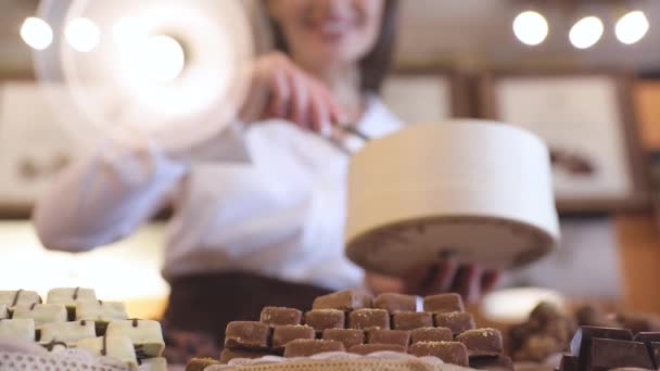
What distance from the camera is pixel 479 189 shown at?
2.74 feet

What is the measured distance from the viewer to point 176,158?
3.40 ft

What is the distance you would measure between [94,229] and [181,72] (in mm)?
258

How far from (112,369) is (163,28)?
0.67 metres

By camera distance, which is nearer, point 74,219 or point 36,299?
point 36,299

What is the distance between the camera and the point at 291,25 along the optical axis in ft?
4.58

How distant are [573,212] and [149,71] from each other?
5.13 feet

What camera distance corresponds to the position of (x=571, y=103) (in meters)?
2.39

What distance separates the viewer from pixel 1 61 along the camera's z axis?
2.39 meters

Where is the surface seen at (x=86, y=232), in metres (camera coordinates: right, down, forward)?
(-0.33, 0.06, 1.07)

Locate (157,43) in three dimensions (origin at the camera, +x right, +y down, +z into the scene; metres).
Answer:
(-0.23, -0.19, 1.03)

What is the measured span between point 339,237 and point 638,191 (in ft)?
4.40

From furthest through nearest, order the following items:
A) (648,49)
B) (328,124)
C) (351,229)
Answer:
1. (648,49)
2. (328,124)
3. (351,229)

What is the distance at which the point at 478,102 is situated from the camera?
2.37 metres

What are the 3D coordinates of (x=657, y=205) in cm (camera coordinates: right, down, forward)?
(94, 6, 225)

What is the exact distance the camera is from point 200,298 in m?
1.13

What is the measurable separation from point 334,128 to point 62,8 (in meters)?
0.47

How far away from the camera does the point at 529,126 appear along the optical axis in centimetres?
234

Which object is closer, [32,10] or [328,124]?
[328,124]

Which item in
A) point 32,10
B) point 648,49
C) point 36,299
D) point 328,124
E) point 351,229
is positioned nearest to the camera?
point 36,299

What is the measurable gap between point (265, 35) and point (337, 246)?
13.9 inches

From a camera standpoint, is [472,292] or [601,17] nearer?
[472,292]

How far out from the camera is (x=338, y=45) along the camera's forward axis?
1374 millimetres
